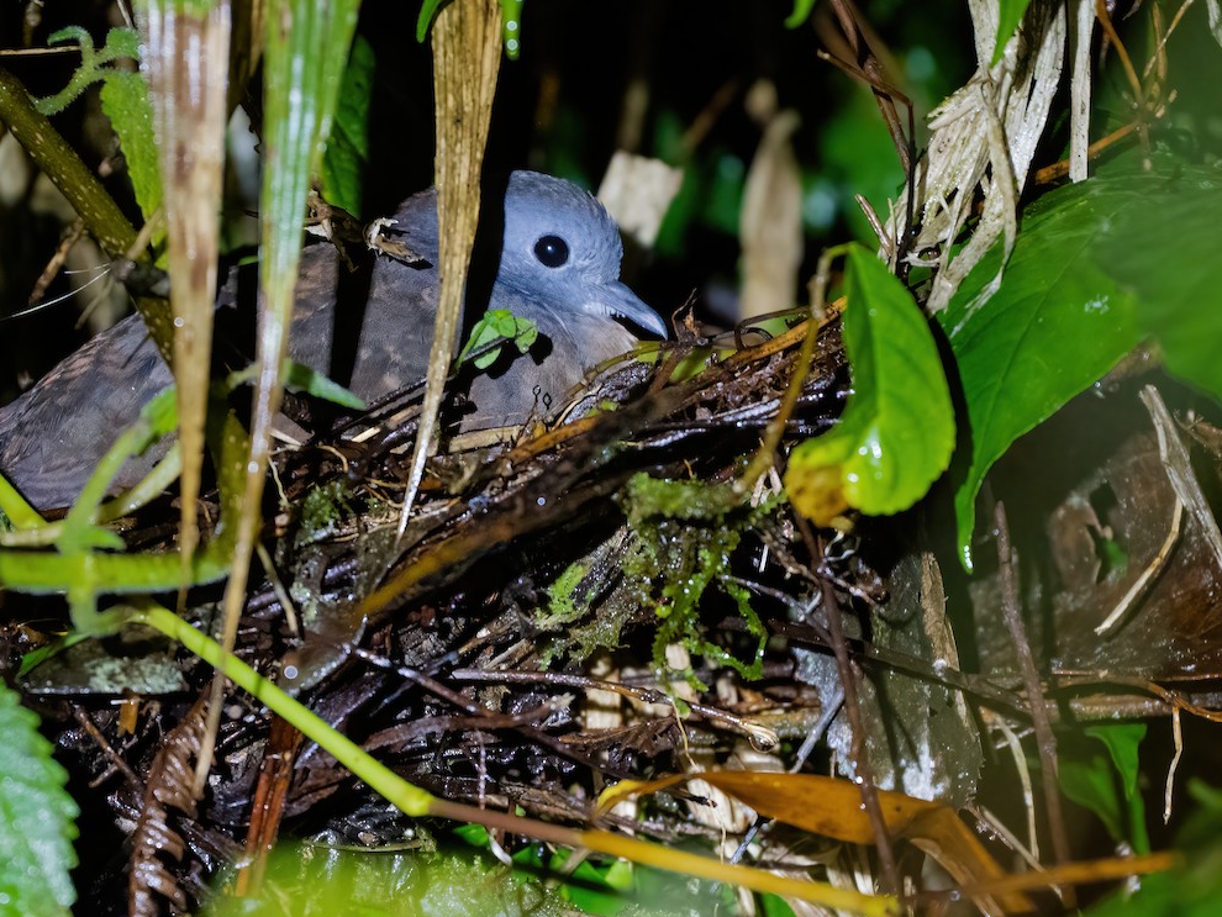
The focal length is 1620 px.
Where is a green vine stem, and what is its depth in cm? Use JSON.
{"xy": [489, 818], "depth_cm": 37.5}
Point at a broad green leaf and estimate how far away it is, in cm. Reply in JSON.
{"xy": [1038, 327], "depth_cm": 39.5}
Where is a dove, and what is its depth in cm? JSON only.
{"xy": [356, 338], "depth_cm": 53.2}
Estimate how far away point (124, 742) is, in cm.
42.9
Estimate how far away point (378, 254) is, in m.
0.560
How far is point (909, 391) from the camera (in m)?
0.368
